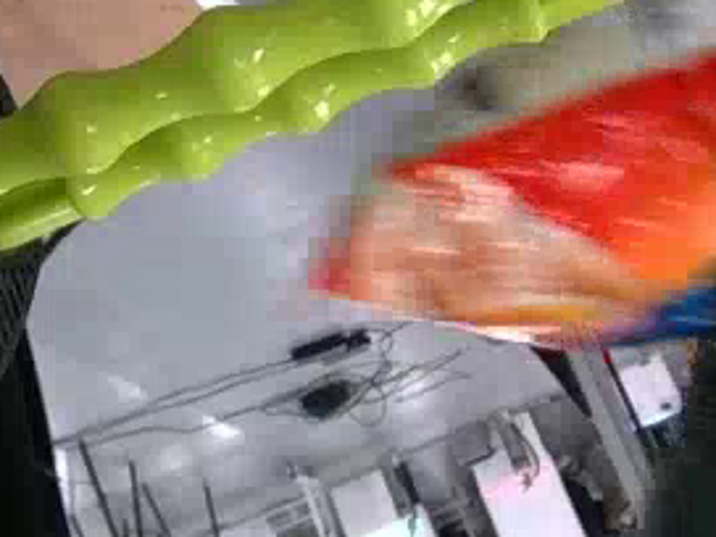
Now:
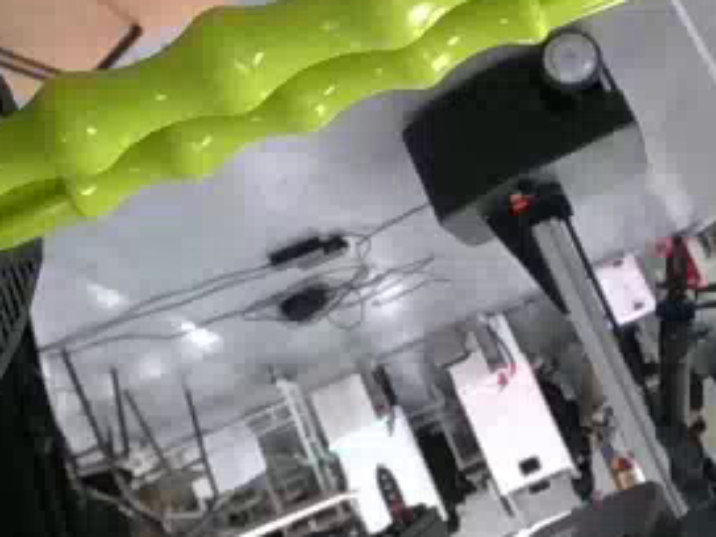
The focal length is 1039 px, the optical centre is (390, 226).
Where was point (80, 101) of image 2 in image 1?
moved
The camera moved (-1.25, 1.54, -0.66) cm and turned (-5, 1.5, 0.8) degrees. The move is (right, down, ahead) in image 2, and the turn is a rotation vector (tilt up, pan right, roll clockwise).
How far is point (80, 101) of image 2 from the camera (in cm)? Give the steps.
In image 1: it moved, so can't triangulate
Depth ≈ 13.7 cm
